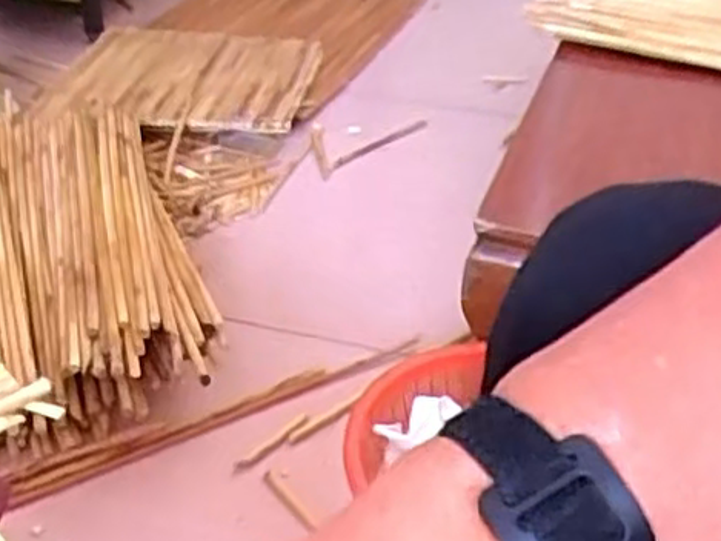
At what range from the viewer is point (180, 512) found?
2.684 feet

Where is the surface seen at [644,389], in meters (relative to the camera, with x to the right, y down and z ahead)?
(0.076, 0.032, 0.268)

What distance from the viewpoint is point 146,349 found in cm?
89.4

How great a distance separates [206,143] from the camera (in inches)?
53.18

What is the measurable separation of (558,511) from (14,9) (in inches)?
66.62

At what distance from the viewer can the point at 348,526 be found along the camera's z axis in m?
0.266

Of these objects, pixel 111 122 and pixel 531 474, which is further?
pixel 111 122

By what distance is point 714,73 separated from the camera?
116.5cm

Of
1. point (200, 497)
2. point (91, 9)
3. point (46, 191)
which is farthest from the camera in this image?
point (91, 9)

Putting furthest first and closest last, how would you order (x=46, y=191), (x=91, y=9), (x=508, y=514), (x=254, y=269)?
(x=91, y=9)
(x=254, y=269)
(x=46, y=191)
(x=508, y=514)

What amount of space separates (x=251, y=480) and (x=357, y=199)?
0.565 m

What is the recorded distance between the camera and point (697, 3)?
1332 mm

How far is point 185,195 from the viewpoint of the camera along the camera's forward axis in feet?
4.025

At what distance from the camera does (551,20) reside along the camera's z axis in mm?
1235

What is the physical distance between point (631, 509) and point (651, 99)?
3.070 feet

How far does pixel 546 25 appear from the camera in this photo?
1.235m

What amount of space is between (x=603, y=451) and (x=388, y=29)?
1709 mm

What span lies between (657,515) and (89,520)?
623mm

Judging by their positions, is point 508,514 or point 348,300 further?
point 348,300

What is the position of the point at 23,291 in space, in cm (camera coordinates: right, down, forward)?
(-32.5, 2.0, 94.2)

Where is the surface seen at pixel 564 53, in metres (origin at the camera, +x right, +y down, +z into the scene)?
(0.248, -0.264, 1.209)

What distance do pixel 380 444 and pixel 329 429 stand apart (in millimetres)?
71

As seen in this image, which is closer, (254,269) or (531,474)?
(531,474)
